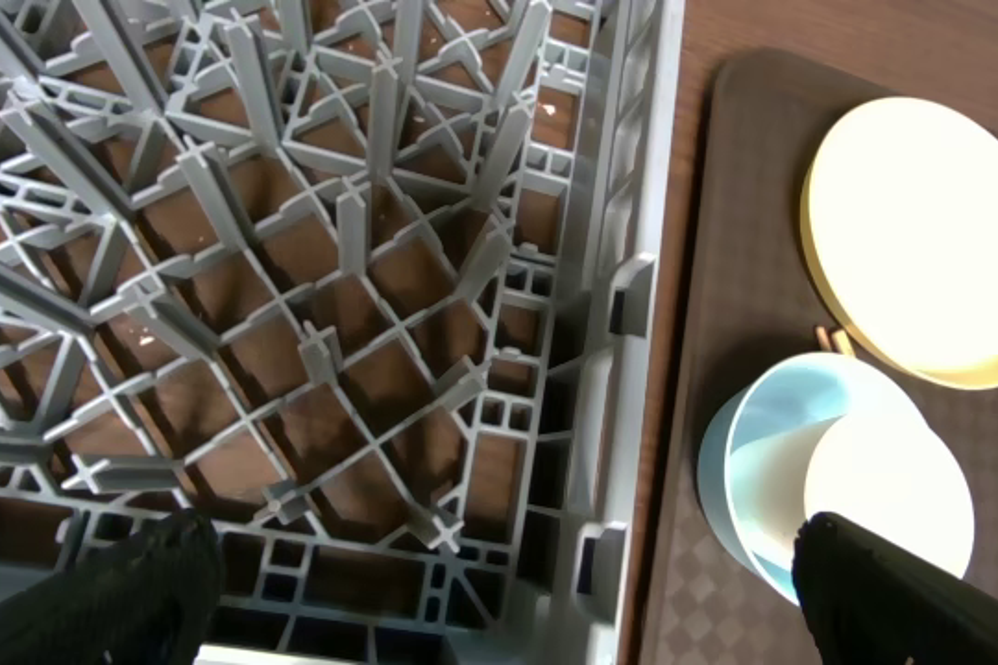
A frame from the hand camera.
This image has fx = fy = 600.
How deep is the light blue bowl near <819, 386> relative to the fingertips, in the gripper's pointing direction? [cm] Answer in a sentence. For the fingertips to be even with the light blue bowl near <819, 386>, the arm must advance 19.0 centimeters.
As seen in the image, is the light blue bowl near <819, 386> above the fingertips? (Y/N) Y.
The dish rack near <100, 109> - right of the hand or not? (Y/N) N
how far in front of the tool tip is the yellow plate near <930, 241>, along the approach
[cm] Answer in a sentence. Moving straight along its axis, the tool tip reaches the level of the yellow plate near <930, 241> after 29.3 centimeters.
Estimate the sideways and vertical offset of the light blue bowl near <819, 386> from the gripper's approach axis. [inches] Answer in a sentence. It's 6.3 inches to the right and 3.4 inches down in the gripper's frame.
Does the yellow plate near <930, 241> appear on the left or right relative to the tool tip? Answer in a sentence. Relative to the gripper, the yellow plate near <930, 241> is on the right.
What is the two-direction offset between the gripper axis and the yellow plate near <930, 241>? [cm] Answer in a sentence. It's 27.1 centimeters to the right and 4.1 centimeters down in the gripper's frame.
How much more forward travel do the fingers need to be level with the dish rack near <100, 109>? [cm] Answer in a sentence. For the fingertips to be even with the dish rack near <100, 109>, the arm must advance 22.3 centimeters.
